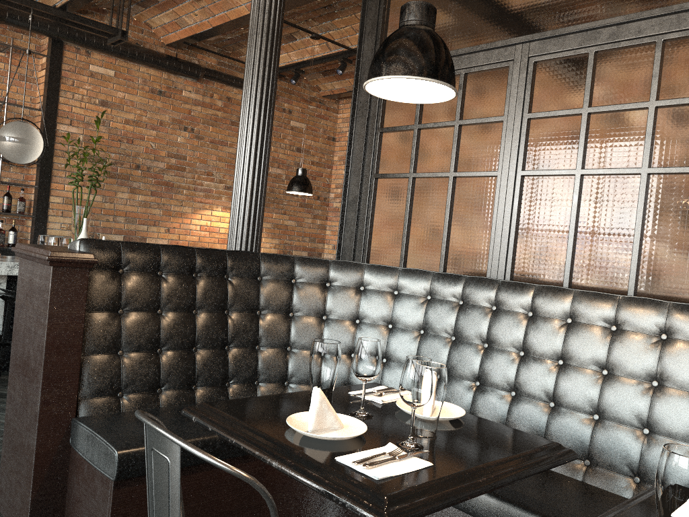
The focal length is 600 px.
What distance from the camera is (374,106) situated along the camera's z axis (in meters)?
3.96

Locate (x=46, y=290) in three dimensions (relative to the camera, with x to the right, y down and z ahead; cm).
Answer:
(-115, 12, 230)

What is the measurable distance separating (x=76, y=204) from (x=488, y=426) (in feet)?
18.9

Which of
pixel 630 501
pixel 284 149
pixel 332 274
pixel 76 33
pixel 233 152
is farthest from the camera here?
pixel 284 149

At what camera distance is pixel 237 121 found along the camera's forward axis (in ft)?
26.4

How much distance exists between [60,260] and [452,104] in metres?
2.32

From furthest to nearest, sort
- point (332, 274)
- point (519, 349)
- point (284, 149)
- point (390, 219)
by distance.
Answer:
point (284, 149) → point (390, 219) → point (332, 274) → point (519, 349)

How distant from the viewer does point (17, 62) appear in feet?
21.5

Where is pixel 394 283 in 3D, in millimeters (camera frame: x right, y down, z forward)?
(257, 126, 3061)

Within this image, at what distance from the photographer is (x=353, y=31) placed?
6.45 meters

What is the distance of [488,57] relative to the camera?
3.33 metres

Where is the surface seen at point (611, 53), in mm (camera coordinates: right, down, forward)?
(1277, -981, 2856)

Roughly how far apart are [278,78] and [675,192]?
21.9 ft

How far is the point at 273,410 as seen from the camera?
1843 millimetres

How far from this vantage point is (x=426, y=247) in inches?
142

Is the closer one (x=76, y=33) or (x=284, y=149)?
(x=76, y=33)

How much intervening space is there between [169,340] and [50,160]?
4707 millimetres

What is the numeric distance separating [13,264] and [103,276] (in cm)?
255

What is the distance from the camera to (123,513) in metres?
2.11

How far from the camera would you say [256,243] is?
357 cm

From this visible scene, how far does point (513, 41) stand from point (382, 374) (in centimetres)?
190

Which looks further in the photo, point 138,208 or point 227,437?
point 138,208
